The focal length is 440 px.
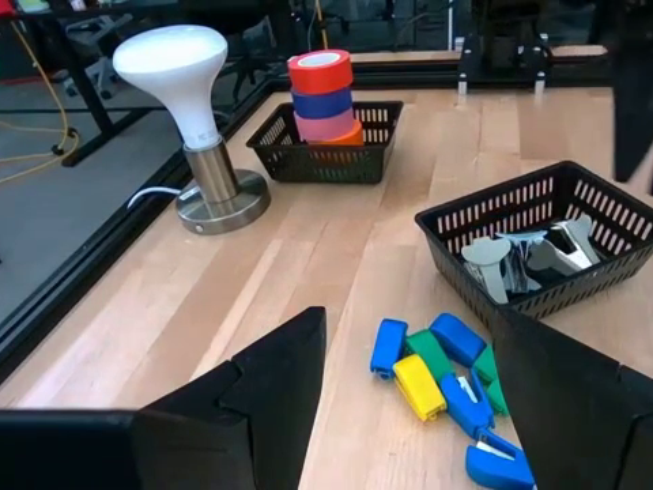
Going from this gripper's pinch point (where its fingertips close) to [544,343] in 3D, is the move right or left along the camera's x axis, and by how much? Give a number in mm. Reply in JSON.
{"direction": "right", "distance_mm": 21}

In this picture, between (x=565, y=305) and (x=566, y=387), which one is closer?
(x=566, y=387)

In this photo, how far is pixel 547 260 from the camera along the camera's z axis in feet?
1.006

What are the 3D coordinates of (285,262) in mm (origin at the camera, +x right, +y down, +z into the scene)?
(-37, 16, 415)

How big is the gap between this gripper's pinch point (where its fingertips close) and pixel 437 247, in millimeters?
226

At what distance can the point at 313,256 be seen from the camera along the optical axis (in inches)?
16.33

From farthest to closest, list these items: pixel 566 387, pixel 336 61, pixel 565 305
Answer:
1. pixel 336 61
2. pixel 565 305
3. pixel 566 387

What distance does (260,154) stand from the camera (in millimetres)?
499

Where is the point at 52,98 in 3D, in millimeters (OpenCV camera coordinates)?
(-2385, -1279, 4074)

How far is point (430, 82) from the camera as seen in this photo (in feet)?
2.224

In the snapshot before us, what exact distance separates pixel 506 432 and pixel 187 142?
0.372m

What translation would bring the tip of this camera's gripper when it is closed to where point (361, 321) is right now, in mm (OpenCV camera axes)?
(7, 40, 236)

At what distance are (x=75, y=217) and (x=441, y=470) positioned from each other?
2554 mm

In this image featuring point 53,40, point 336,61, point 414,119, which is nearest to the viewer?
point 336,61

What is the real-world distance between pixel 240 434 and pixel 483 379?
0.257 meters

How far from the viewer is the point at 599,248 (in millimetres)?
354

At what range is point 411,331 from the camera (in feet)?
1.079

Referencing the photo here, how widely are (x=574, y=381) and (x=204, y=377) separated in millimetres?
59

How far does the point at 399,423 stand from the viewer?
274 millimetres

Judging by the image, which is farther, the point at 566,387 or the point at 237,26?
the point at 237,26

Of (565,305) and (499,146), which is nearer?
(565,305)

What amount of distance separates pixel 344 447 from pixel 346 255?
181 millimetres

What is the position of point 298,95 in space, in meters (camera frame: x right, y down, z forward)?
(-0.027, -0.152, 0.455)

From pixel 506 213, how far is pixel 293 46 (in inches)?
100.86

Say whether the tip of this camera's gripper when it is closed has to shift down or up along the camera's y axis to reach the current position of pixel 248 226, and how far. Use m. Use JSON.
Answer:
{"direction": "up", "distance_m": 0.040}

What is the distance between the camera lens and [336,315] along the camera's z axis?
35.4 centimetres

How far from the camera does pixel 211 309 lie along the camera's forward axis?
0.384m
